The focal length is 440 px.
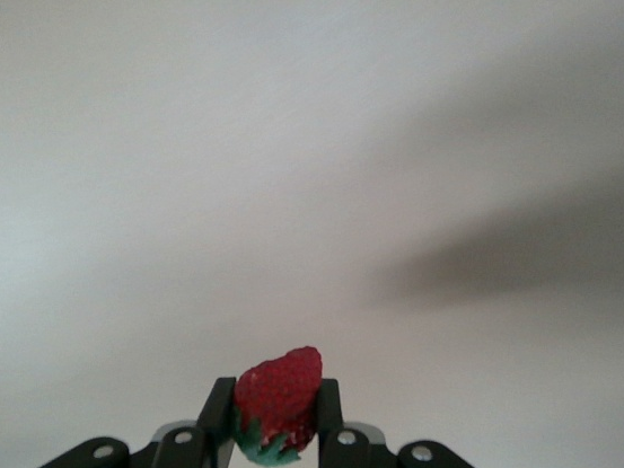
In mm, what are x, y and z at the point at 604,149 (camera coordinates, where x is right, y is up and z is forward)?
(139, 40, 208)

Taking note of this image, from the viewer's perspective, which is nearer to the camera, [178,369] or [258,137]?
[258,137]

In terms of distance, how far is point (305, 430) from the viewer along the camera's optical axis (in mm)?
132

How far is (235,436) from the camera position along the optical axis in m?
0.134

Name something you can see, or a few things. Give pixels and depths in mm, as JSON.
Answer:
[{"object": "small red strawberry", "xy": [277, 398], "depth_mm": 130}]

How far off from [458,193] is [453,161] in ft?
0.057

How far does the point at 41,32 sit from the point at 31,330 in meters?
0.243

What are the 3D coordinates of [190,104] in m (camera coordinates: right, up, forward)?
(-0.072, 0.077, 0.259)

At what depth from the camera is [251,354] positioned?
30.9 centimetres

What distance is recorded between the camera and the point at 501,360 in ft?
0.844

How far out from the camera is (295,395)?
13.3cm

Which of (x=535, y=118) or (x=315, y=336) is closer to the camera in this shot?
(x=535, y=118)

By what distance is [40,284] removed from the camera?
347 millimetres

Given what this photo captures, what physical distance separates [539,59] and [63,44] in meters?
0.270

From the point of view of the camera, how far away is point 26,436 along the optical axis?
1.399ft

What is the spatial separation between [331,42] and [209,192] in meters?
0.115

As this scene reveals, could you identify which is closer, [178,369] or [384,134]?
[384,134]

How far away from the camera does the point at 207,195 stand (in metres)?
0.276
